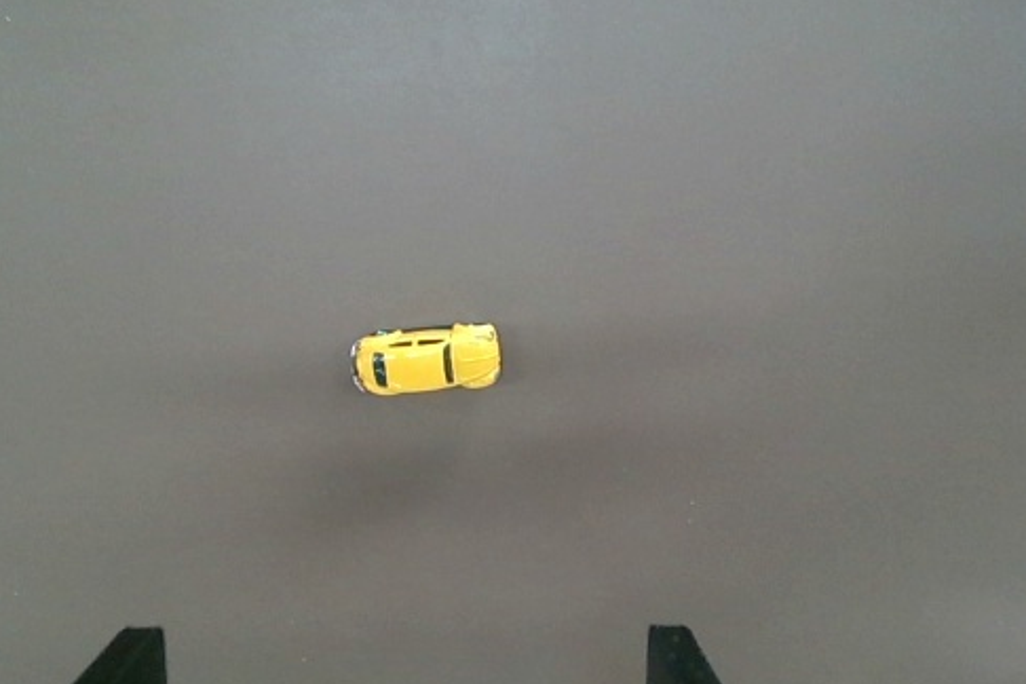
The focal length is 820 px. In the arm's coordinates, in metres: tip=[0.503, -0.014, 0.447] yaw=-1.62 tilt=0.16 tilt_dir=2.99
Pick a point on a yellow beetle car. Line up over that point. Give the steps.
Yellow beetle car: pixel (427, 357)
Where the gripper would land: (455, 267)
Error right in the picture: about -0.020 m
Error up in the picture: about -0.058 m
Picture right, in the arm's axes = (cos(yaw), sin(yaw)) = (cos(-1.62), sin(-1.62)) = (-0.049, -0.999)
Picture up, in the arm's axes = (-sin(yaw), cos(yaw)) = (0.999, -0.049)
Move = error right * picture right + error up * picture up = -0.020 * (-0.049, -0.999) + (-0.058) * (0.999, -0.049) = (-0.057, 0.023) m
New position = tip + move = (0.503, -0.014) + (-0.057, 0.023) = (0.446, 0.009) m
Length of the move = sqrt((-0.057)^2 + 0.023^2) = 0.061 m
Lined up to begin with (within 0.02 m)? 0.061 >= 0.02, so no
